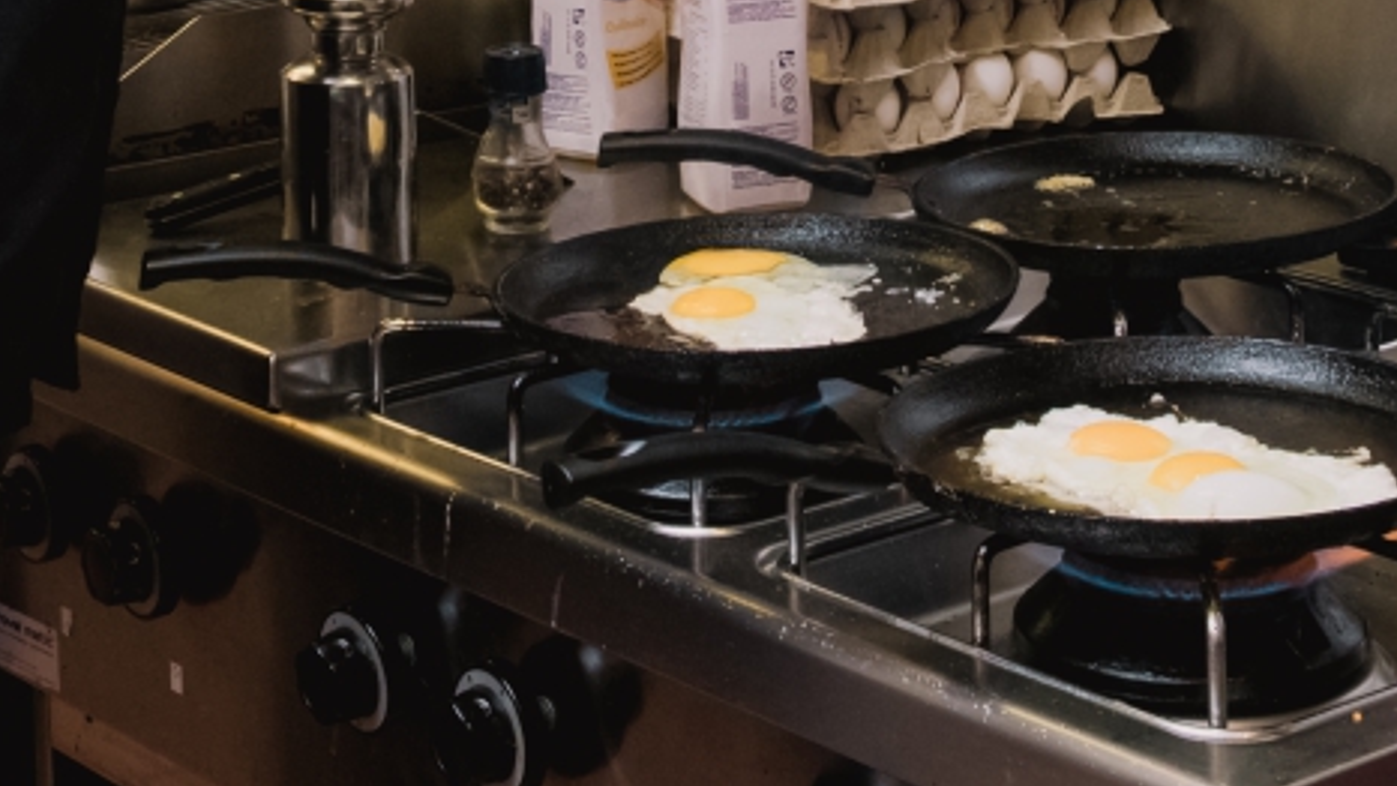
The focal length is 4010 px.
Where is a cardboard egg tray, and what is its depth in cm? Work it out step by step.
Position in the image: (963, 37)
Endpoints: (813, 88), (1167, 25)
Size in the image = √((1167 − 813)² + (88 − 25)²) = 360 px
True size ≈ 24.4 cm
Distance = focal length × true size ÷ size in the image = 4010 × 24.4 ÷ 360 = 271.8 cm
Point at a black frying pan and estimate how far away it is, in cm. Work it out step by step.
Position in the image: (628, 265)
Endpoints: (148, 271), (1017, 277)
Size in the image = √((1017 − 148)² + (277 − 271)²) = 869 px
True size ≈ 50.4 cm
Distance = focal length × true size ÷ size in the image = 4010 × 50.4 ÷ 869 = 232.6 cm
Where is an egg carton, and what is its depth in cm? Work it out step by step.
Position in the image: (981, 28)
Endpoints: (807, 49), (1158, 10)
Size in the image = √((1158 − 807)² + (49 − 10)²) = 353 px
True size ≈ 24.0 cm
Distance = focal length × true size ÷ size in the image = 4010 × 24.0 ÷ 353 = 272.6 cm
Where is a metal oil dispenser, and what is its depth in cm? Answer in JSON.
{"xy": [349, 118], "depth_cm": 249.3}
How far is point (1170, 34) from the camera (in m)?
2.884
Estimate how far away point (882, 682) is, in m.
1.959
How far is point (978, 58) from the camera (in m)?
2.732
